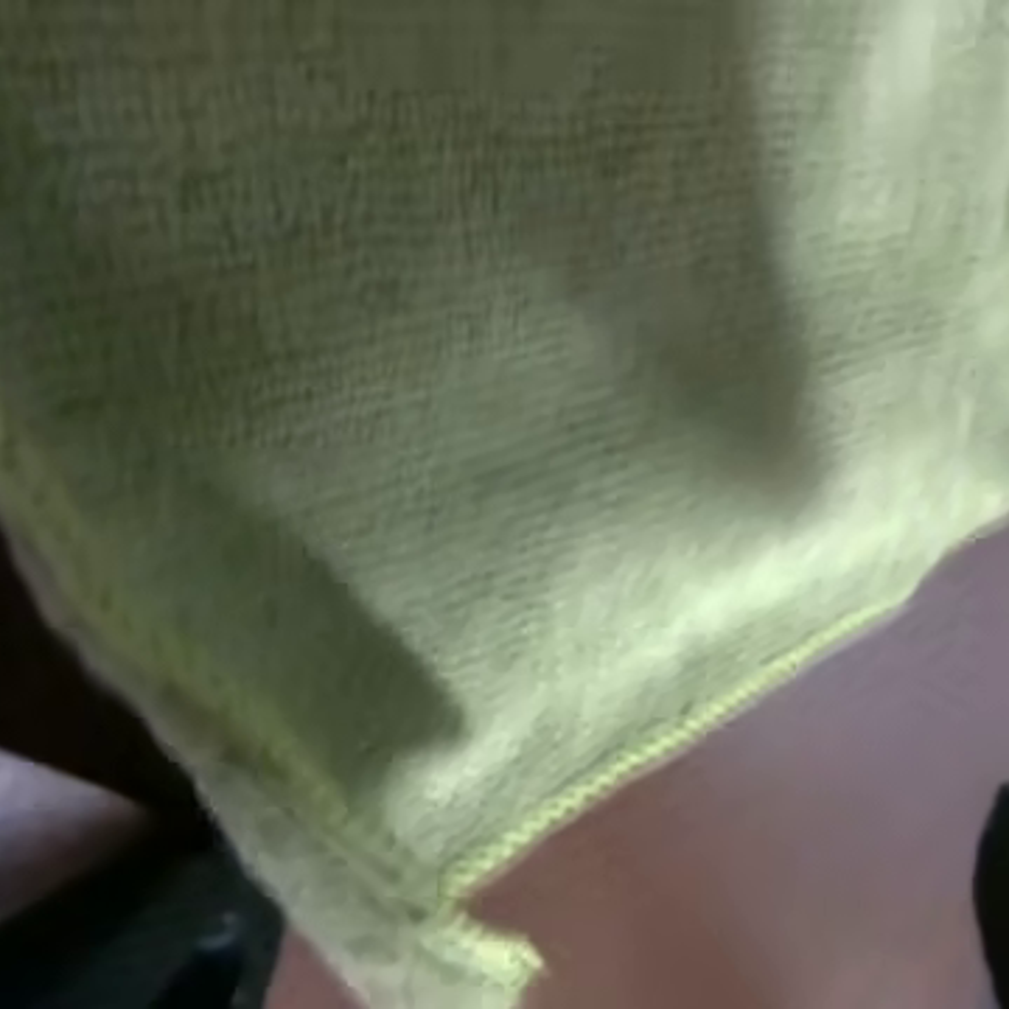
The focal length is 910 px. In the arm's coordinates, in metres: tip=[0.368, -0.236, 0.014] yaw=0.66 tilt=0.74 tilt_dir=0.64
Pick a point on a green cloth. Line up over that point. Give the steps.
Green cloth: at (489, 346)
Where the gripper would land: (495, 727)
Error right in the picture ≈ 0.004 m
Error up in the picture ≈ 0.046 m
Picture right, in the arm's axes = (cos(yaw), sin(yaw)) = (cos(0.66), sin(0.66)) = (0.790, 0.613)
Picture up, in the arm's axes = (-sin(yaw), cos(yaw)) = (-0.613, 0.790)
Move = error right · picture right + error up · picture up = 0.004 · (0.790, 0.613) + 0.046 · (-0.613, 0.790) = (-0.025, 0.039) m
New position = tip + move = (0.368, -0.236) + (-0.025, 0.039) = (0.343, -0.197) m
Distance to move = √((-0.025)² + 0.039²) = 0.046 m
Lined up before moving (within 0.02 m)? 0.046 ≥ 0.02, so no
